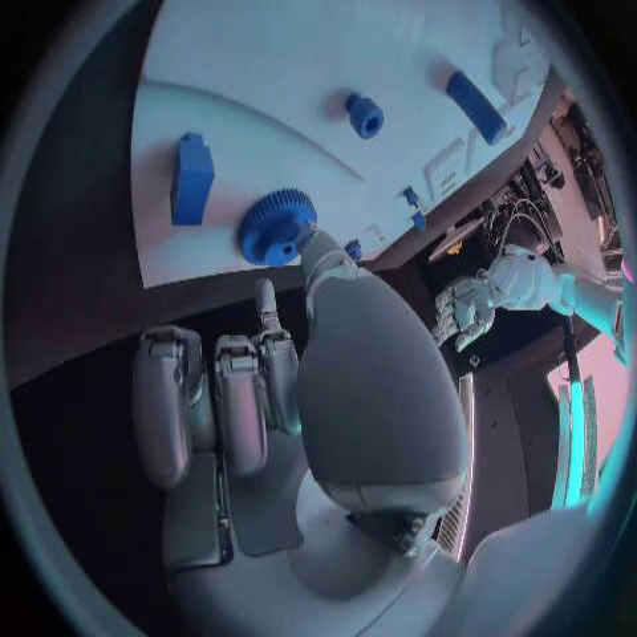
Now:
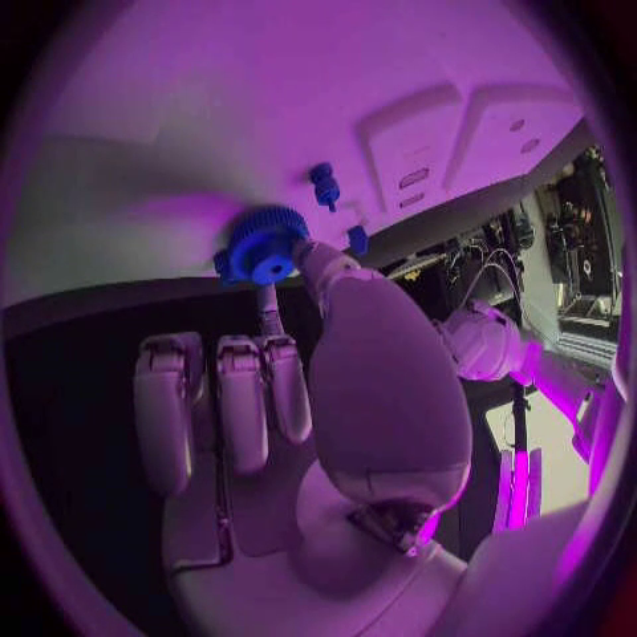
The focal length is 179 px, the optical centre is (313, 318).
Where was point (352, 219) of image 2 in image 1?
[415, 209]
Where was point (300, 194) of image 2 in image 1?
[397, 201]
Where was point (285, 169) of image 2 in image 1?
[396, 191]
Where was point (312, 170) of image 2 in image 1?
[405, 190]
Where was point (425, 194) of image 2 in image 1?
[455, 182]
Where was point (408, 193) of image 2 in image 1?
[445, 186]
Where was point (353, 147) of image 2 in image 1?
[421, 176]
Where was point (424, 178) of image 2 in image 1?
[453, 176]
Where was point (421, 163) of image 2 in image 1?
[451, 171]
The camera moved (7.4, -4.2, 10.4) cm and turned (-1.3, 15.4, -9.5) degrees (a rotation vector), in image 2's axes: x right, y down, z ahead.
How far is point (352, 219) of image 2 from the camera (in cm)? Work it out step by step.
Same point in image 1: (415, 209)
Lens distortion: too large to triangulate
Estimated depth ≈ 16.0 cm
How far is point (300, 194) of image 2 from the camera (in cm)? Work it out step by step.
Same point in image 1: (397, 201)
Lens distortion: too large to triangulate
Estimated depth ≈ 10.1 cm
